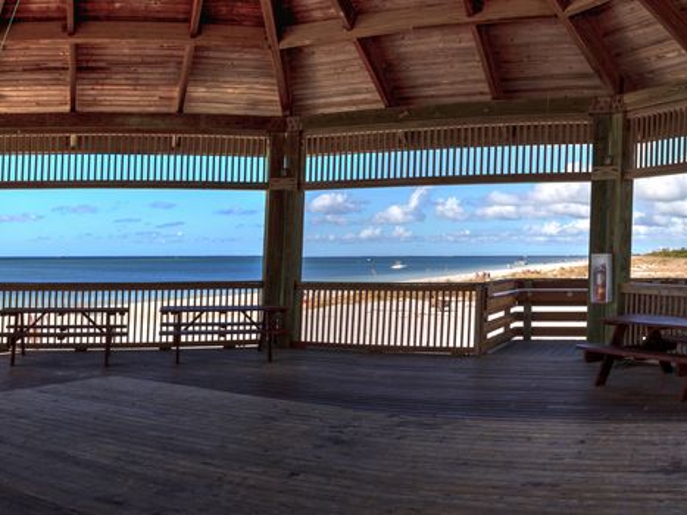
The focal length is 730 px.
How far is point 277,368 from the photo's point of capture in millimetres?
7878

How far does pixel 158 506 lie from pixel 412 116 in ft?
21.7

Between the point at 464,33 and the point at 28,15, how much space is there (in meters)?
4.96

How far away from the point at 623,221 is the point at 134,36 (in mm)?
5931

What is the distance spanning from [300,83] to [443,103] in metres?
1.91

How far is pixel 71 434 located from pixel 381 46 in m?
5.91

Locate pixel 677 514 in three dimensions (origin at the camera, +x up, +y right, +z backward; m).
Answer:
(-1.14, 1.49, -3.14)

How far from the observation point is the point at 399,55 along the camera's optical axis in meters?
8.93

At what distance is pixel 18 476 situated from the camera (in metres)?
3.95

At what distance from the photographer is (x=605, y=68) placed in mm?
7945

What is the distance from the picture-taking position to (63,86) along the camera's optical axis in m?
9.72

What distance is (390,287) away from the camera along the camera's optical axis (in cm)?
895

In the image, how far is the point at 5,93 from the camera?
9745mm

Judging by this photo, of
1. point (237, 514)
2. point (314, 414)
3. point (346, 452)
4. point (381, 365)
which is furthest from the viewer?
point (381, 365)

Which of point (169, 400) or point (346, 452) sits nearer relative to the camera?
point (346, 452)

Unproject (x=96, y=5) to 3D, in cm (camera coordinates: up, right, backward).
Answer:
(286, -277, -861)

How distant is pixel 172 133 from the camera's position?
9711mm

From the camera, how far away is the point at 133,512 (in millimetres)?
3349

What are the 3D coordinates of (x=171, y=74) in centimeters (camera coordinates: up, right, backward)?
(234, -217, -960)

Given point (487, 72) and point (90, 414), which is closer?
point (90, 414)

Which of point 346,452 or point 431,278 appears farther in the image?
point 431,278

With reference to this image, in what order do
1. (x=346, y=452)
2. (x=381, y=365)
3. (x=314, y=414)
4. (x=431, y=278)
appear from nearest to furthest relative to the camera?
(x=346, y=452), (x=314, y=414), (x=381, y=365), (x=431, y=278)

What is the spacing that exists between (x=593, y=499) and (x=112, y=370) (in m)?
5.68
